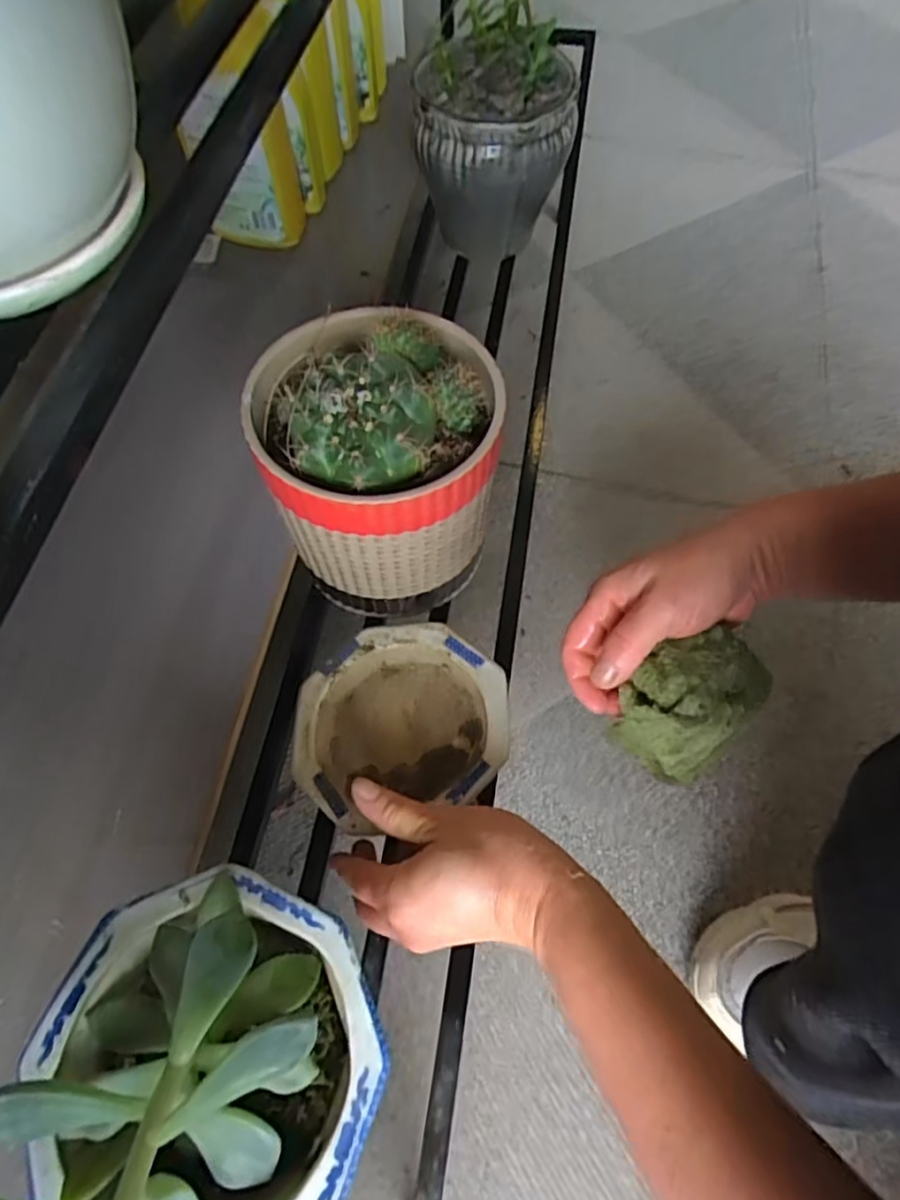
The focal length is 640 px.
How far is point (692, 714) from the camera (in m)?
0.31
